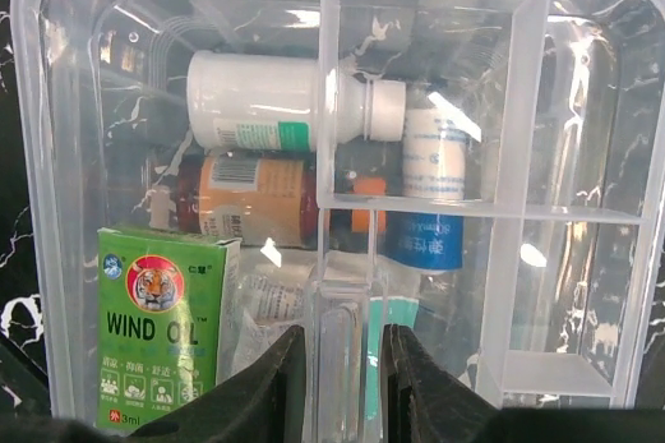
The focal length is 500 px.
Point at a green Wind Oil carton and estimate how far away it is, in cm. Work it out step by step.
Location: (166, 330)
Endpoints: (99, 329), (236, 330)
Apparent span = √((236 − 99)² + (330 − 329)²) = 137 px
Real span ≈ 3.5 cm
Distance from the camera = focal length × real span / apparent span = 500 × 3.5 / 137 = 12.8 cm
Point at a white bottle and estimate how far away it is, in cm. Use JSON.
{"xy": [249, 100], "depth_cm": 21.1}
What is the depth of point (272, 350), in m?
0.117
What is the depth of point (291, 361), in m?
0.111
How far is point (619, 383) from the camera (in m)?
0.158
